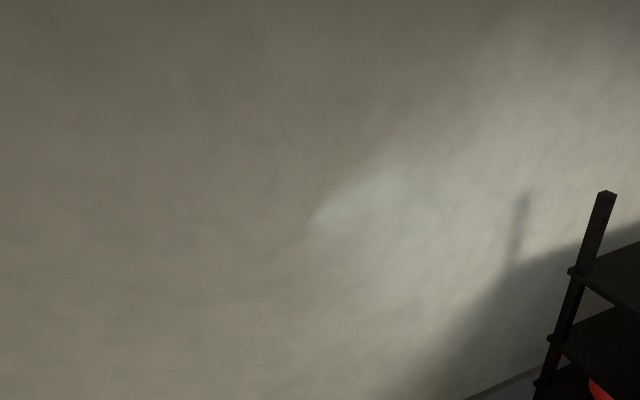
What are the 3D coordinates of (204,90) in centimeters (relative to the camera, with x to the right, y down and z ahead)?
(-43.2, -41.0, 135.0)

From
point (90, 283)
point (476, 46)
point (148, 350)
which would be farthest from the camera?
point (148, 350)

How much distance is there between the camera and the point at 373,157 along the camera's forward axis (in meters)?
1.733

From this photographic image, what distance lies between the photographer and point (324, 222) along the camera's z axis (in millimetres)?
1802

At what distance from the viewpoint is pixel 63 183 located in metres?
1.326

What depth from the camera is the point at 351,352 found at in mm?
2323

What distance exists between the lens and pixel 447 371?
9.288 ft

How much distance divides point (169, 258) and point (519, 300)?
2509mm

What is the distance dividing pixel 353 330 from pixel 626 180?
217.6cm

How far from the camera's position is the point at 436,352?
2.660 m

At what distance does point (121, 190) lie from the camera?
1406mm

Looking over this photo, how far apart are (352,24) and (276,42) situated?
31.7 cm

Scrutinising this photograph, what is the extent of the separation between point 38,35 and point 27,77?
5.47 inches

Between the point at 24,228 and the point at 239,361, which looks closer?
the point at 24,228

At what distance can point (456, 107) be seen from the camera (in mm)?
1769

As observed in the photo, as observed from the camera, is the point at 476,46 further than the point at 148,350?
No

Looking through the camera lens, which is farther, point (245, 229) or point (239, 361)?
point (239, 361)

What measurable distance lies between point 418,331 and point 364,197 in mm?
1209

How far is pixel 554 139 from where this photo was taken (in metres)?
2.101

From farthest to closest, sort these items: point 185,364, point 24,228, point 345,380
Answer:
1. point 345,380
2. point 185,364
3. point 24,228

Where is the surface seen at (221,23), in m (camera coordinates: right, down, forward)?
(-0.348, -0.623, 1.274)

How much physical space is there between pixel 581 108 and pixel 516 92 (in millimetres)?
531

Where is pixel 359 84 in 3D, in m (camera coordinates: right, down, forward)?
(0.169, -0.496, 1.547)
